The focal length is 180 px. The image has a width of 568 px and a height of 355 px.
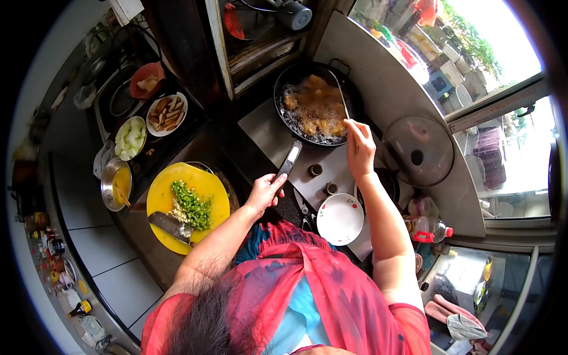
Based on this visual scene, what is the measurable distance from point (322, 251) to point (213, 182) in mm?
475

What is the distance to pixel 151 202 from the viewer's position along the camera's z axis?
577mm

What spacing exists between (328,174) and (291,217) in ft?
0.711

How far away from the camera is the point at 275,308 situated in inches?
7.57

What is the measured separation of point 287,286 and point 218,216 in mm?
475

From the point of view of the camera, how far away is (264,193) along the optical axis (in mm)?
417

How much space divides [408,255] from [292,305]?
25.1cm

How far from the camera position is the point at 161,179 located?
23.68 inches

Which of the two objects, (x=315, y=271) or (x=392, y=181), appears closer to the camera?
(x=315, y=271)

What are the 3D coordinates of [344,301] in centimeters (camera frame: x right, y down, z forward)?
(7.9, 16.0, 19.5)

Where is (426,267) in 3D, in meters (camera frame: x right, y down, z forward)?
(0.720, 0.438, 0.647)

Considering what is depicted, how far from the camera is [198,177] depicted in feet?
2.074

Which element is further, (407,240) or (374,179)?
(374,179)

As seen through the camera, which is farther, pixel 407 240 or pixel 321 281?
pixel 407 240

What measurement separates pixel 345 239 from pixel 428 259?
0.528m

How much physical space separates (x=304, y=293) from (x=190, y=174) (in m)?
0.596

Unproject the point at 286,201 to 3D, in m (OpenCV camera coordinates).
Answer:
(0.004, 0.071, 0.657)

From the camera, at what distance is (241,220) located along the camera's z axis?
384mm

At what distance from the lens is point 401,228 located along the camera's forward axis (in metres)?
0.317

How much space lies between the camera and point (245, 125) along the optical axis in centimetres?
66.9

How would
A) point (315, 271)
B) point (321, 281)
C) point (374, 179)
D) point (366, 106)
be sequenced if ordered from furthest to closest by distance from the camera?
point (366, 106) → point (374, 179) → point (315, 271) → point (321, 281)

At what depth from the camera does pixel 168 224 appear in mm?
585

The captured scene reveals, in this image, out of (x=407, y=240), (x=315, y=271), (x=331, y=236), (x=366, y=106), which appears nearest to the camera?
(x=315, y=271)
